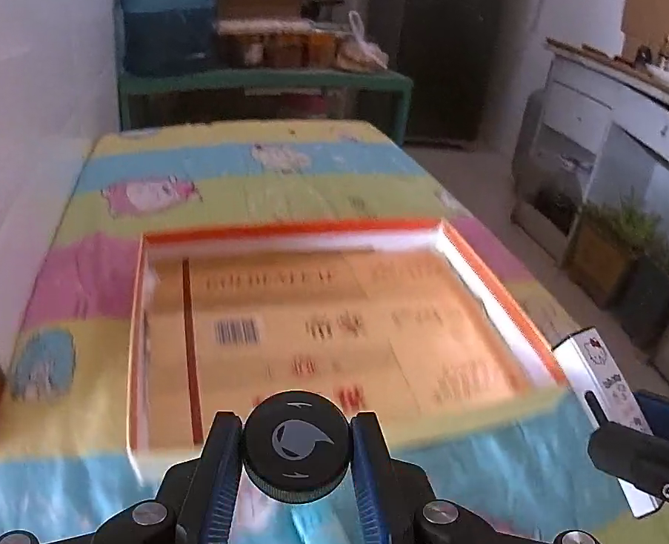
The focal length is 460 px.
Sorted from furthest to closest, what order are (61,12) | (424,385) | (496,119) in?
(496,119) > (61,12) > (424,385)

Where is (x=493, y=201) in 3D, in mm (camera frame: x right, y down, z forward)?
(703, -314, 1922)

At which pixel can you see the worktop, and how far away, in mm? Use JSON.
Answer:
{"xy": [41, 482], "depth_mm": 210}

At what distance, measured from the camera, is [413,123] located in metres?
2.329

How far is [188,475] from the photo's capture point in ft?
0.290

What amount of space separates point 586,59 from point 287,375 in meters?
1.478

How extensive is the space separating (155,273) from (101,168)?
0.293 m

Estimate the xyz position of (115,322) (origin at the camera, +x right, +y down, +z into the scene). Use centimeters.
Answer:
(-17.3, 3.8, 33.1)

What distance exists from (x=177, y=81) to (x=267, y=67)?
257 mm

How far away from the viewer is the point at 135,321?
11.63 inches

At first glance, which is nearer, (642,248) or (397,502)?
(397,502)

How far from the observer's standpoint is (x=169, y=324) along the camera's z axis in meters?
0.332

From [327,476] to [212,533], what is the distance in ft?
0.128

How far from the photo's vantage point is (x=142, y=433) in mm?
242

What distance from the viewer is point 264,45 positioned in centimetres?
114.3

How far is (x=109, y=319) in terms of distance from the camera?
0.333m

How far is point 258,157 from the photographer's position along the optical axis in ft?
2.082

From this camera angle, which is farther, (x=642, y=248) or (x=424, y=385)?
(x=642, y=248)

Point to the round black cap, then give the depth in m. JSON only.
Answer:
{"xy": [295, 446], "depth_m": 0.111}
